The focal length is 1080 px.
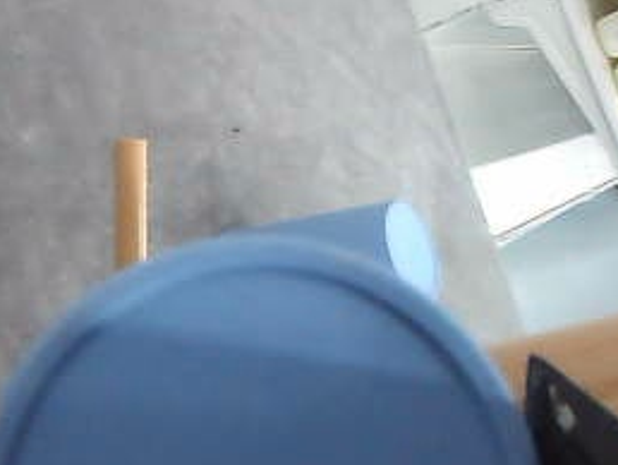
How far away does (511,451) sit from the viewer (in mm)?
106

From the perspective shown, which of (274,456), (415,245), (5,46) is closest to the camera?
(274,456)

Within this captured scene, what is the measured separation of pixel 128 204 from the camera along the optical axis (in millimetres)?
313

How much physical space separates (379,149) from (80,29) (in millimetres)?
332

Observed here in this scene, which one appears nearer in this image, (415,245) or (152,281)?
(152,281)

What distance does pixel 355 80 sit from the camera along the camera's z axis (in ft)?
2.774

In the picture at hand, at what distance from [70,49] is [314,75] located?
0.869 ft

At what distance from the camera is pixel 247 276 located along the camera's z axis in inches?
4.18

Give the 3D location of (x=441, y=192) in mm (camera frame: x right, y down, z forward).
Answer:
(112, -34, 928)

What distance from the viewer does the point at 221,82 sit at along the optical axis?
67.9 cm

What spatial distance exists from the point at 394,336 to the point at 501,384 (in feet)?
0.037

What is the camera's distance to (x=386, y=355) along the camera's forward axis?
10.7 centimetres

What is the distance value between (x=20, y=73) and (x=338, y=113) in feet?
1.081

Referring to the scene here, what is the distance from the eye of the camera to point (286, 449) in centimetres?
10.4

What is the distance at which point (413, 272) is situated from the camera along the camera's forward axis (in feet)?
1.879

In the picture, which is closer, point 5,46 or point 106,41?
point 5,46

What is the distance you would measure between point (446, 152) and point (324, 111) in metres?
0.212

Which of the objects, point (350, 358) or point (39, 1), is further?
point (39, 1)

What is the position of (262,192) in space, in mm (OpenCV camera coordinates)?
(-29, -25, 682)

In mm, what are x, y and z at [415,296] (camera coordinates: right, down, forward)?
(10, 6, 107)

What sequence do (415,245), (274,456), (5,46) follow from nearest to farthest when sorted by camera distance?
(274,456)
(5,46)
(415,245)

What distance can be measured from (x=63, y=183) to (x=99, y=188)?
0.026 m

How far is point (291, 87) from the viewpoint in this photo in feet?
2.482
